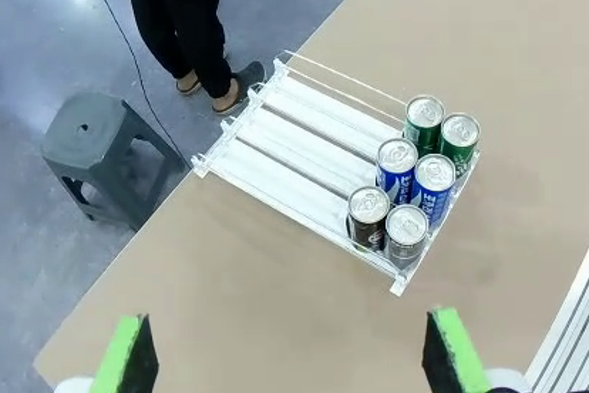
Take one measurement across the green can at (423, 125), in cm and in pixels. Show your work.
Real span ≈ 4.5 cm
Edges: (405, 122), (439, 128)
Apparent span = √((439 - 405)² + (128 - 122)²) = 35 px
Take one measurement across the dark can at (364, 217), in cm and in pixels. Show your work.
Real span ≈ 4.6 cm
Edges: (347, 216), (384, 219)
Apparent span = √((384 - 347)² + (219 - 216)²) = 37 px
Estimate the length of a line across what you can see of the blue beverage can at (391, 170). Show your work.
Real span ≈ 4.5 cm
Edges: (378, 170), (413, 172)
Apparent span = √((413 - 378)² + (172 - 170)²) = 35 px
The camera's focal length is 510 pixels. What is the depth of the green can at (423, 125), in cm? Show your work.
Depth = focal length · real span / apparent span = 510 · 4.5 / 35 = 65.6 cm
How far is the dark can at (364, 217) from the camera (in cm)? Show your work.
Depth = focal length · real span / apparent span = 510 · 4.6 / 37 = 63.4 cm
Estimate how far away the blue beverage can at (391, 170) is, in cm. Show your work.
Depth = focal length · real span / apparent span = 510 · 4.5 / 35 = 65.6 cm
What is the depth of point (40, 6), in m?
2.532
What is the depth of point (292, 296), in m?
0.704
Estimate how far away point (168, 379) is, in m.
0.665
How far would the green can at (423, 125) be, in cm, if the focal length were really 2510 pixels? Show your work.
Depth = focal length · real span / apparent span = 2510 · 4.5 / 35 = 322.7 cm
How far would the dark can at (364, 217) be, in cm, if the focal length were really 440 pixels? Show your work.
Depth = focal length · real span / apparent span = 440 · 4.6 / 37 = 54.7 cm
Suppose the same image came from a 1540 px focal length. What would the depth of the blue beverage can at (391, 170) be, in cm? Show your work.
Depth = focal length · real span / apparent span = 1540 · 4.5 / 35 = 198.0 cm
